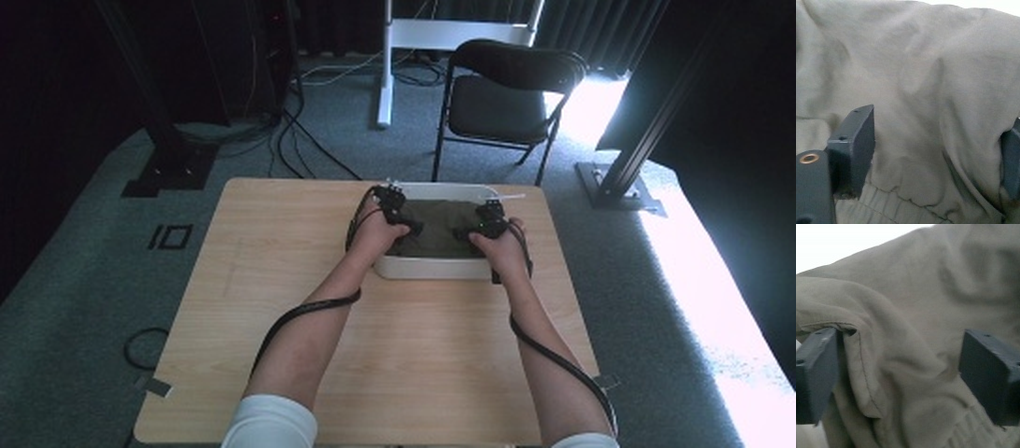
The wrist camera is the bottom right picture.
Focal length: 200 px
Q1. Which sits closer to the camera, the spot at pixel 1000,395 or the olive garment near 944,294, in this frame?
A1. The closer one is the spot at pixel 1000,395.

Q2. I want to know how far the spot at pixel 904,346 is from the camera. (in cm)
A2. Roughly 13 centimeters from the viewpoint.

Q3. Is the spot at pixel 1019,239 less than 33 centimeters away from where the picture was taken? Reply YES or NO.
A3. YES.

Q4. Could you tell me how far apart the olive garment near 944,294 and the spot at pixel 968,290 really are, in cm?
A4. Straight line: 2 centimeters.

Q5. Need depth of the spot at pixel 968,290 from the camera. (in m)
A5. Depth: 0.19 meters.

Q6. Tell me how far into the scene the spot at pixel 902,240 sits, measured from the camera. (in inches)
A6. Its depth is about 7 inches.

